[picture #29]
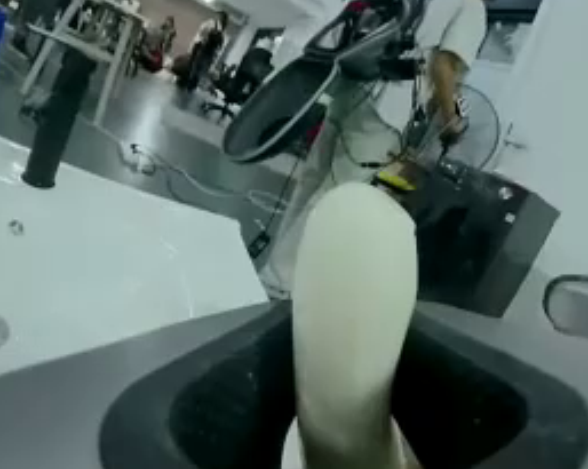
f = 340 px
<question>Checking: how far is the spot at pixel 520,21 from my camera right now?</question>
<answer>2.45 m</answer>
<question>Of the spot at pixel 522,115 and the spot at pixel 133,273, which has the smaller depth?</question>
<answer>The spot at pixel 133,273</answer>
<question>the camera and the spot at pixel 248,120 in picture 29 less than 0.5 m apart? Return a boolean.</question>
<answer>False</answer>
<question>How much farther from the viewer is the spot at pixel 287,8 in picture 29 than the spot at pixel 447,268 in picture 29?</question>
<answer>3.79 m</answer>
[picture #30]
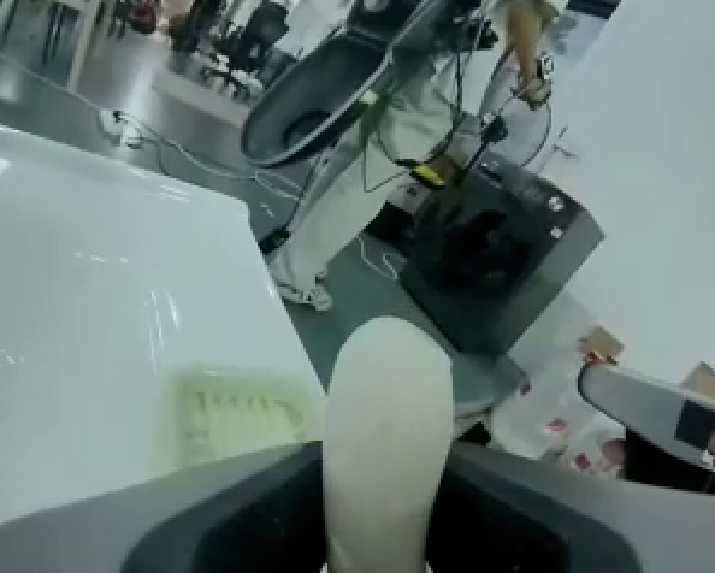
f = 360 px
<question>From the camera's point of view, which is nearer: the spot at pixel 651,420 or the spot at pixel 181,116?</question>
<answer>The spot at pixel 651,420</answer>
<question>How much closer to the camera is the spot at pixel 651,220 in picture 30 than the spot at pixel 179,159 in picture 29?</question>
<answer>0.61 m</answer>
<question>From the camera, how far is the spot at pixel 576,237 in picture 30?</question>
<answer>1.45 m</answer>
